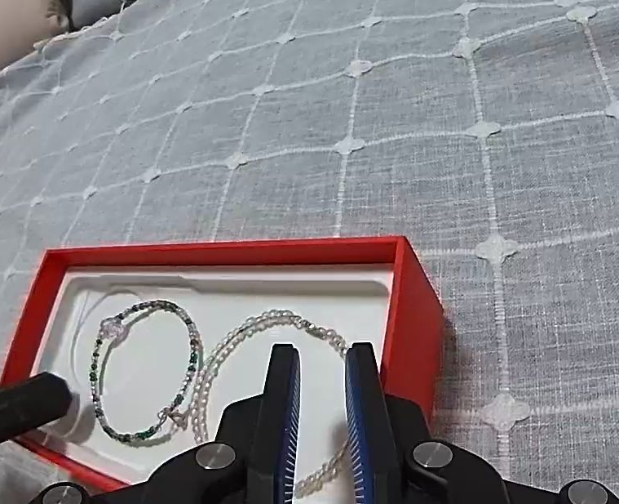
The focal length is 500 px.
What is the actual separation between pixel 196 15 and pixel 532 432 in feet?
1.655

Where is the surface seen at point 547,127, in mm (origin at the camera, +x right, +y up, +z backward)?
(114, 59, -218)

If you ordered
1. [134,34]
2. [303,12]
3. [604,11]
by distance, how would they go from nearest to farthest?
[604,11] → [303,12] → [134,34]

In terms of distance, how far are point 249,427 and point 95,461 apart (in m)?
0.118

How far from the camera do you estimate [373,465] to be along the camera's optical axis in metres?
0.081

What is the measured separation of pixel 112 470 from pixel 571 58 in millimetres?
292

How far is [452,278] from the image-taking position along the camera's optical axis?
19.9 cm

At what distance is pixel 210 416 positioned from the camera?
0.549 feet

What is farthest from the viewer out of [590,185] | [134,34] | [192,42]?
[134,34]

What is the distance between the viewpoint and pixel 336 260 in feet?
0.556

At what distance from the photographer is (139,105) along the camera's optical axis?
414 mm

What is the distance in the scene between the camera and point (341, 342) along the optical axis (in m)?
0.160

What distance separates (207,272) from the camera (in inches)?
7.62

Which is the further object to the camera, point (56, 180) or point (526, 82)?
point (56, 180)

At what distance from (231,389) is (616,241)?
0.158 meters

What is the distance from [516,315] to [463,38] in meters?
0.187

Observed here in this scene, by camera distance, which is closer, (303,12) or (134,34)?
(303,12)

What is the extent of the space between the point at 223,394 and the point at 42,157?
1.307 feet

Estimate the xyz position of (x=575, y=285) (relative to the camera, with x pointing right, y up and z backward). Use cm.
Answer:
(10.1, -1.4, -17.3)

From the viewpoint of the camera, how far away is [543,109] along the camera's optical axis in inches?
8.85

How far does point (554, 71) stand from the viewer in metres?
0.234

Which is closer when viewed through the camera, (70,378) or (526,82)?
(70,378)

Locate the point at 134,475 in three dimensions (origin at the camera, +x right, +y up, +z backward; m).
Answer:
(-0.064, -0.081, -0.162)
